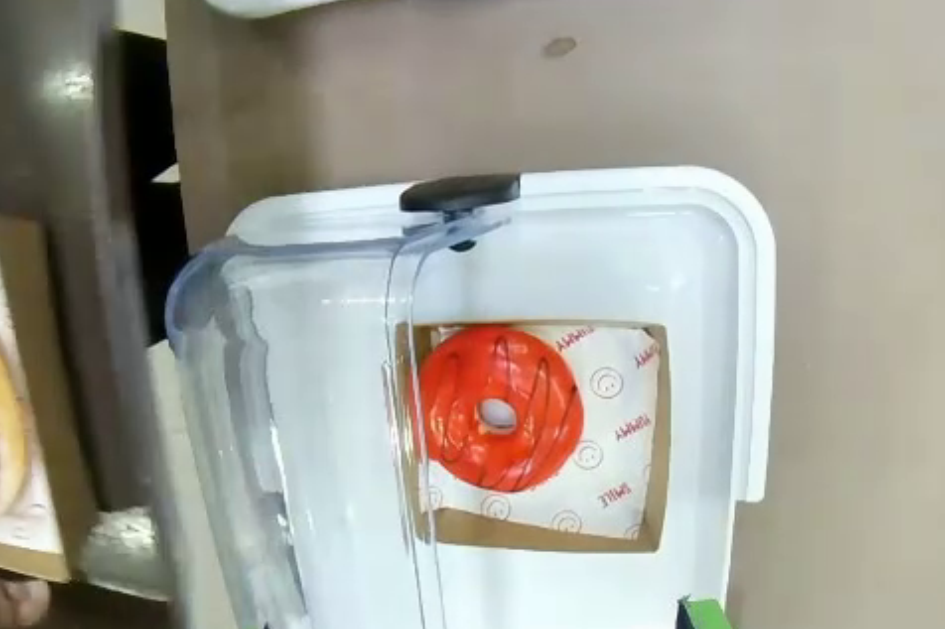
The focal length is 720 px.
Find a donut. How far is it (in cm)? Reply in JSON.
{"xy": [503, 407], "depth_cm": 37.8}
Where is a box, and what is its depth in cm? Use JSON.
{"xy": [457, 526], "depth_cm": 42.4}
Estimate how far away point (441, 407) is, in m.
0.382
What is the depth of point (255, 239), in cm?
39.1
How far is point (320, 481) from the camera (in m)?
0.454
